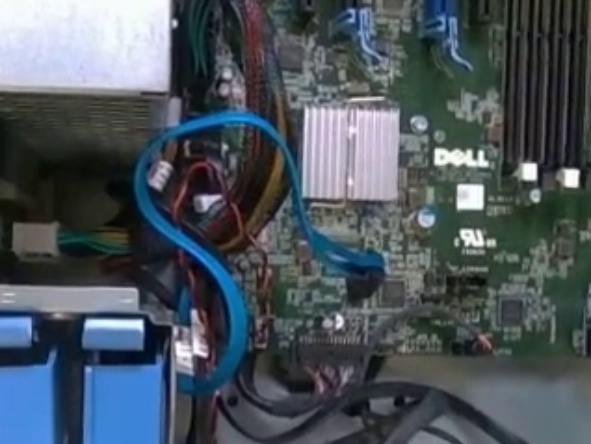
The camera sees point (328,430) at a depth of 34.8 cm.
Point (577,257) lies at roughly 37.5 cm from the camera.
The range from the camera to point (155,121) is 22.2 cm.
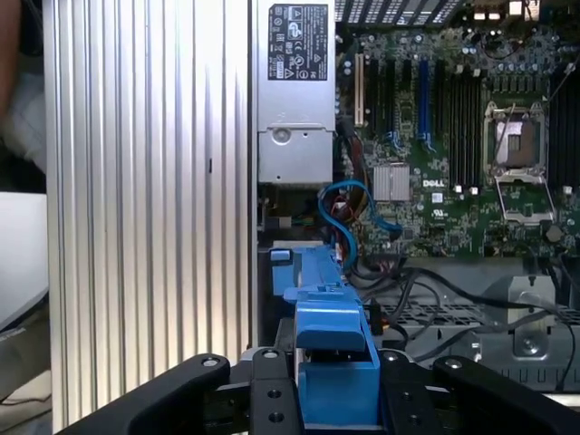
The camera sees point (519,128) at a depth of 44.1 cm.
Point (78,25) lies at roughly 45.8 cm from the camera.
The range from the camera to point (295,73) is 29.7 cm.
